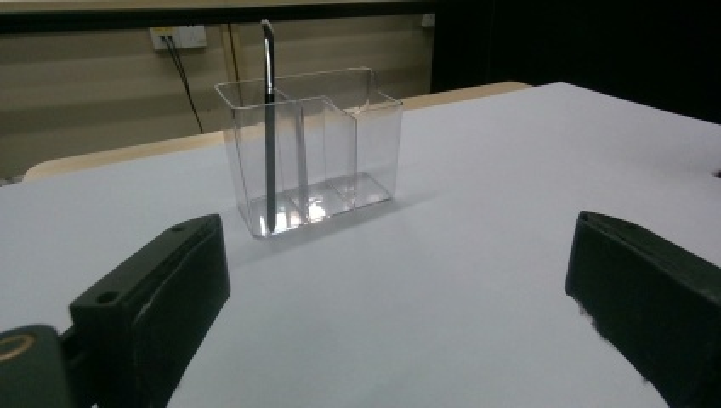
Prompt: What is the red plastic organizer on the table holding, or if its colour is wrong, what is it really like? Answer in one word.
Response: Transparent

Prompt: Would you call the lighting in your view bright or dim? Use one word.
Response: Dim

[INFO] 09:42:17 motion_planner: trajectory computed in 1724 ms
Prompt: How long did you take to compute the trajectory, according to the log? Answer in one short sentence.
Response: The trajectory took 1724 ms to compute.

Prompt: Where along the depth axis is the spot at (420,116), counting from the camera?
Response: ~502 mm

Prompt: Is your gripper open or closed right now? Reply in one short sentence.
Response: My gripper is open.

